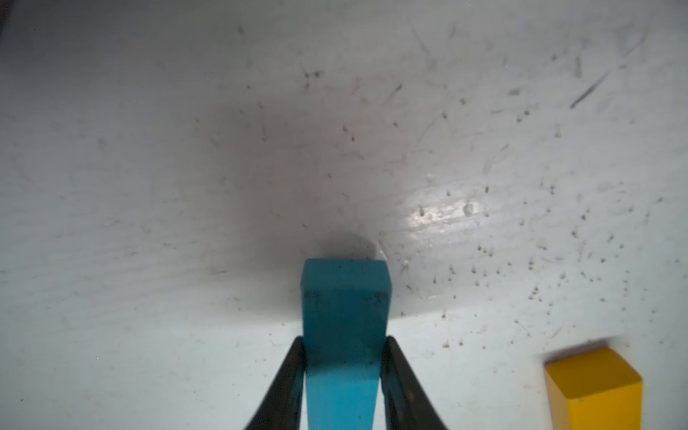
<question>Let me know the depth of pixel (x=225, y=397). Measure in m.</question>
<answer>0.130 metres</answer>
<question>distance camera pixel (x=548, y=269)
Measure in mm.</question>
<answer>95 millimetres</answer>
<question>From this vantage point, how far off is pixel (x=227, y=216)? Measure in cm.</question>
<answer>8.9 centimetres</answer>
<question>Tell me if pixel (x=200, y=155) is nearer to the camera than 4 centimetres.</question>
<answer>No</answer>
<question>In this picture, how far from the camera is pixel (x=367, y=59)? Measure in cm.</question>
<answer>6.9 centimetres</answer>
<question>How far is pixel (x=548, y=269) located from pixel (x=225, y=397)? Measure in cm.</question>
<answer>16.5 centimetres</answer>
